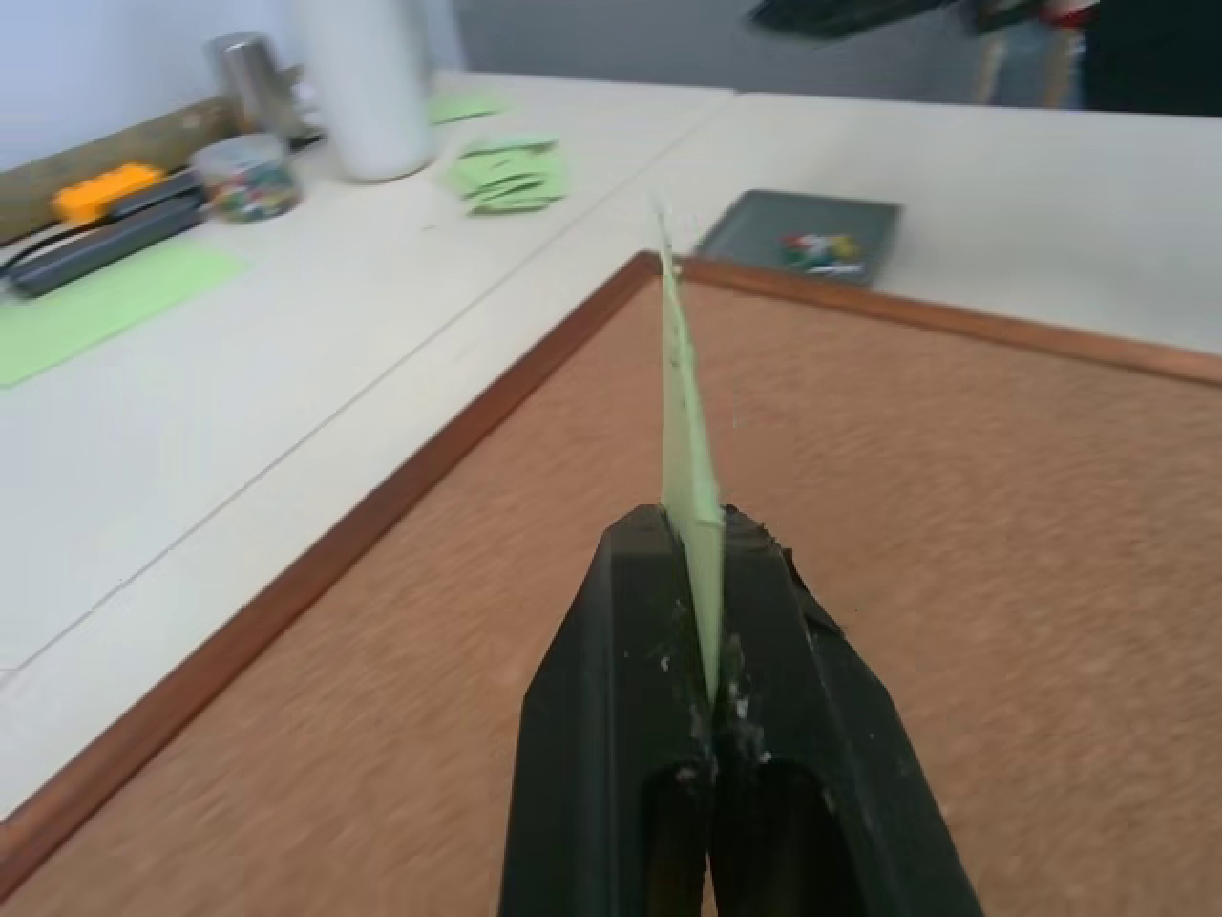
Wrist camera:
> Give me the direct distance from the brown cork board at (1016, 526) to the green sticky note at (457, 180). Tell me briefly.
roughly 17.5 inches
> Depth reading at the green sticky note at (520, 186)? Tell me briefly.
19.9 inches, roughly.
